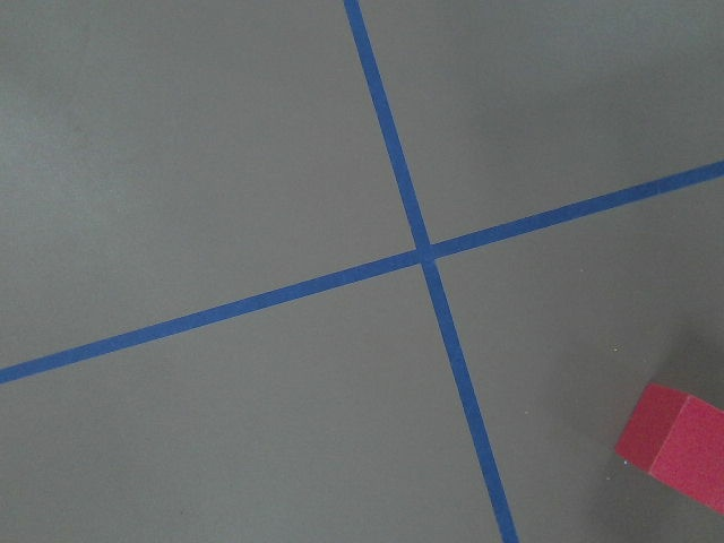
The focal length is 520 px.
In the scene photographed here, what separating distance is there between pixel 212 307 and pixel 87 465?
0.141m

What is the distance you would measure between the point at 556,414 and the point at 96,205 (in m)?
0.349

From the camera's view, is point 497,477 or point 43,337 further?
point 43,337

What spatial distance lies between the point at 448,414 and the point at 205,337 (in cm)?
17.4

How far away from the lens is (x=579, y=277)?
349mm

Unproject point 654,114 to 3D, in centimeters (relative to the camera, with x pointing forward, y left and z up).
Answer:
(35.2, -19.7, 10.7)

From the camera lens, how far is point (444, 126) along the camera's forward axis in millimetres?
362

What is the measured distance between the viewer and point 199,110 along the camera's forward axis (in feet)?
1.231

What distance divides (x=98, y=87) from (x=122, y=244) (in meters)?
0.117

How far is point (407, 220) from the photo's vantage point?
0.360 meters

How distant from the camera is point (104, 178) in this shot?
377mm

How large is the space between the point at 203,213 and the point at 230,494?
0.195m

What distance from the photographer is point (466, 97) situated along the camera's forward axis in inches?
14.26

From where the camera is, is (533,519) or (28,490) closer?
(533,519)

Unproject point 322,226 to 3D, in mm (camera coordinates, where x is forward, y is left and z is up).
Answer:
(364, 27, 33)

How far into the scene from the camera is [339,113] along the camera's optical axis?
36.8cm

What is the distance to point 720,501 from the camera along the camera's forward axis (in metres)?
0.287

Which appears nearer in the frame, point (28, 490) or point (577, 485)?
point (577, 485)

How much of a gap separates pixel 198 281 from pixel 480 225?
199mm

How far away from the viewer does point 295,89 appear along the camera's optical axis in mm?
371

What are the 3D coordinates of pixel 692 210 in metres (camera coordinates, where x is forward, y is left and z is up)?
(0.347, -0.219, 0.042)
